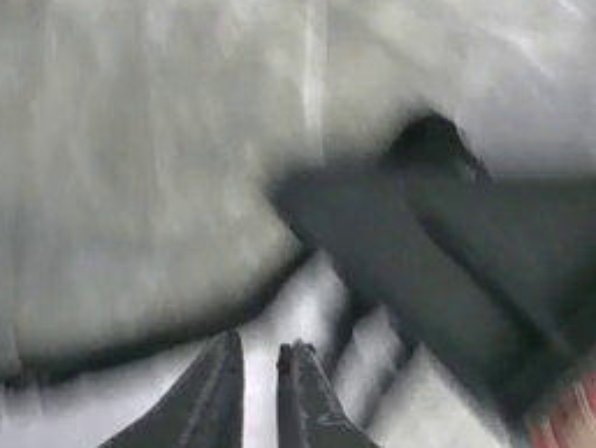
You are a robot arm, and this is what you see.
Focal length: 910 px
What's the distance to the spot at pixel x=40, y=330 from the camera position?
19 centimetres
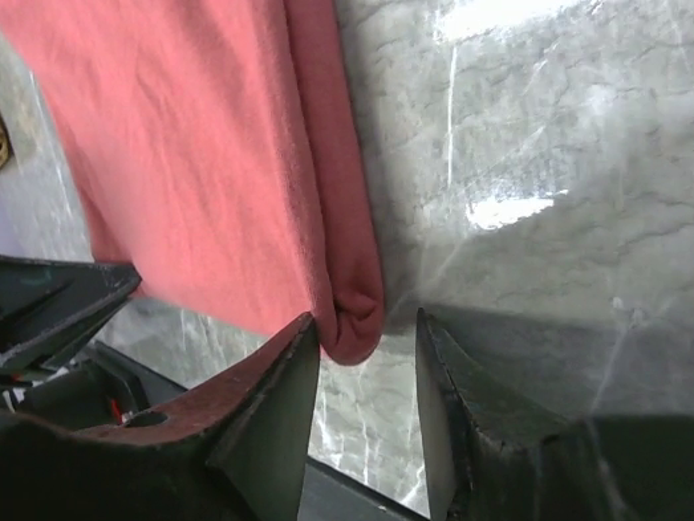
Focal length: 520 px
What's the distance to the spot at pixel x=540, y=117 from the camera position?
10 centimetres
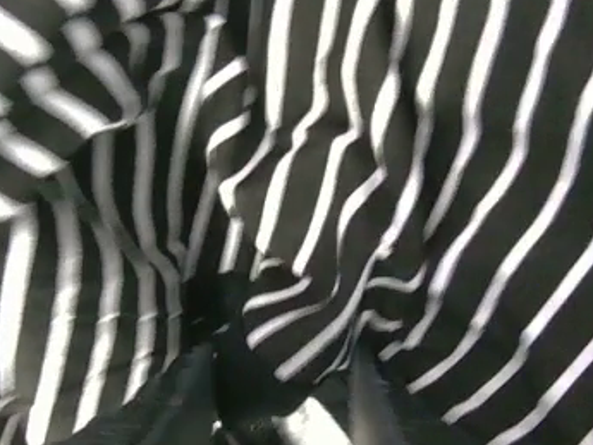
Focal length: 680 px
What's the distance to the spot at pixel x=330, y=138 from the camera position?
12 centimetres
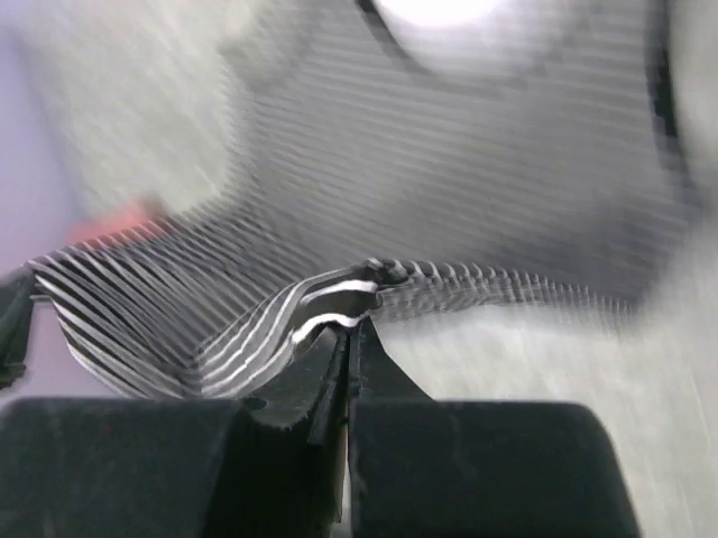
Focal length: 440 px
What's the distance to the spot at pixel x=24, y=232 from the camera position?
67 centimetres
